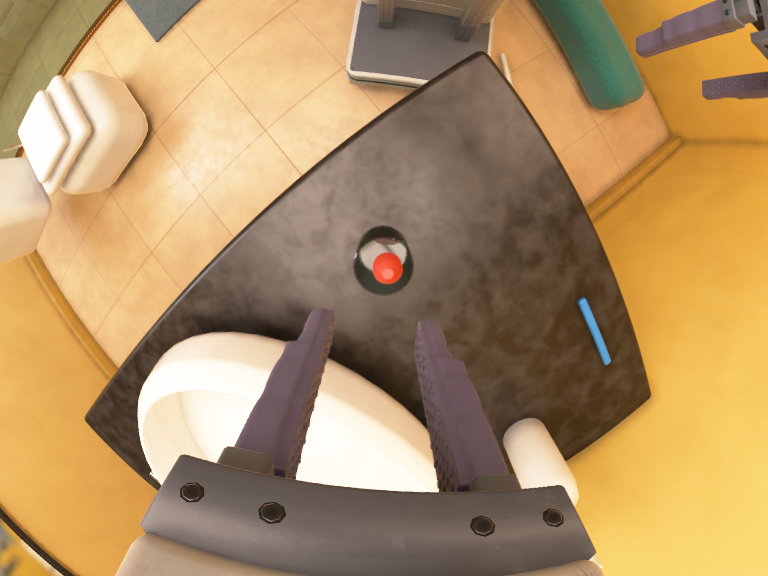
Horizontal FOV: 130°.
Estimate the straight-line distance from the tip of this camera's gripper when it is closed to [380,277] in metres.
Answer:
0.207

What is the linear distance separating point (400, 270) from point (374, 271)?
0.096ft

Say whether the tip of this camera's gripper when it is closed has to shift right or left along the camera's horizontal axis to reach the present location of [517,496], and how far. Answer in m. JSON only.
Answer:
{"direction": "right", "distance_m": 0.031}

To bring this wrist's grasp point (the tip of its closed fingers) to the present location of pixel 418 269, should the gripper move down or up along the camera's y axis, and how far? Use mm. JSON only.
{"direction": "up", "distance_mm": 48}

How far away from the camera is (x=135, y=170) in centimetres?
138.0

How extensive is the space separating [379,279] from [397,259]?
3.0cm

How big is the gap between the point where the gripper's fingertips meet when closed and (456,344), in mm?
396

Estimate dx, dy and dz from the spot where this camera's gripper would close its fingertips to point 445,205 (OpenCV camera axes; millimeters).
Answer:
(92, -138, 301)

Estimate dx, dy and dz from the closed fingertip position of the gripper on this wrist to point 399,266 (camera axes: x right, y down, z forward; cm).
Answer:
(2.2, -4.5, 20.9)

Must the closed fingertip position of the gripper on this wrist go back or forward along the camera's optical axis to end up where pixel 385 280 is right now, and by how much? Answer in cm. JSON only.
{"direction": "forward", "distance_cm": 20.5}

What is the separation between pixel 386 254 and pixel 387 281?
0.032 m

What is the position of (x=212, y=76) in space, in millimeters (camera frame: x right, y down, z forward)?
(-821, -1012, 1257)

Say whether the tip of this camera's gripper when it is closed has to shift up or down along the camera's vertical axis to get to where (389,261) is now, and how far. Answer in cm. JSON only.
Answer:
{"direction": "up", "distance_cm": 5.0}

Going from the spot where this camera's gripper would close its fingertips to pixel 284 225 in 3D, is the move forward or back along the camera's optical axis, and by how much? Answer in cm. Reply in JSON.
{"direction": "forward", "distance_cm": 30.7}

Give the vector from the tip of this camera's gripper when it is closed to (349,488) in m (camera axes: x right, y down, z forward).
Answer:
(-0.002, 0.016, -0.112)

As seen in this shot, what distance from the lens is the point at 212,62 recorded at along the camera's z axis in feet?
4.045

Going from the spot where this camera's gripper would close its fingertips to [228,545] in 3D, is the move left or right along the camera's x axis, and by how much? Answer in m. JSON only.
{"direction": "left", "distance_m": 0.020}

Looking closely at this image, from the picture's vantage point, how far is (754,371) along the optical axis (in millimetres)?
401

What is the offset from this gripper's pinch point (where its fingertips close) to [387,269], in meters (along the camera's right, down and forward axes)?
(0.008, -0.041, 0.197)

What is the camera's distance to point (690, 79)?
3.036 feet
